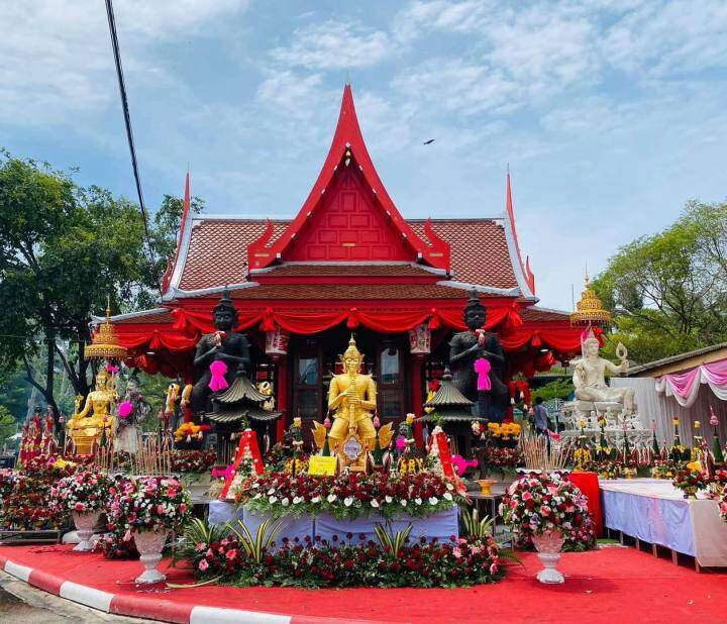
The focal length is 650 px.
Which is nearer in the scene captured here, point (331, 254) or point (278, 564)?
point (278, 564)

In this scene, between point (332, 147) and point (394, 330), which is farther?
point (332, 147)

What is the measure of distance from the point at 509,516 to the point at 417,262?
33.4 feet

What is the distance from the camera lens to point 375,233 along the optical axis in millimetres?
16703

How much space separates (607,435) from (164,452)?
853cm

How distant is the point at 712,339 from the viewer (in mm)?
28781

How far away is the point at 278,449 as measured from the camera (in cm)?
972

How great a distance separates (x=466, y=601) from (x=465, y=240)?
557 inches

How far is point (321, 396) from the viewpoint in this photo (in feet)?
47.5

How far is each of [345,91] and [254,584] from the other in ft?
47.5

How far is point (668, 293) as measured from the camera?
29.7 meters

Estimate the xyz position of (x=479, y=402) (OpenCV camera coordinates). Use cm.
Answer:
(208, 163, 1166)

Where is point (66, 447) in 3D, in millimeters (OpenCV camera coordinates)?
(-6749, 3082, 14680)

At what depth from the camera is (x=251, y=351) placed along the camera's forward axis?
1563cm

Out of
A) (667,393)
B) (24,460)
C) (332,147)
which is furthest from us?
(667,393)

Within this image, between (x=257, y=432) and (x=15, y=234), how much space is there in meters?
18.4

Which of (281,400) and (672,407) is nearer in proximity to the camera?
(281,400)

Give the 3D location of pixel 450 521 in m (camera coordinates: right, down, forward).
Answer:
(0.95, 2.28, 7.04)

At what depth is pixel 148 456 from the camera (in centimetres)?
1042

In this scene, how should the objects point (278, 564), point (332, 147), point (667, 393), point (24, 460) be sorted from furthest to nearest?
point (667, 393), point (332, 147), point (24, 460), point (278, 564)

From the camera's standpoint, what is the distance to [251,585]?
21.3 feet

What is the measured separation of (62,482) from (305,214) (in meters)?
9.24

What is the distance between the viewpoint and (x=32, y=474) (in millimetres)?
10570
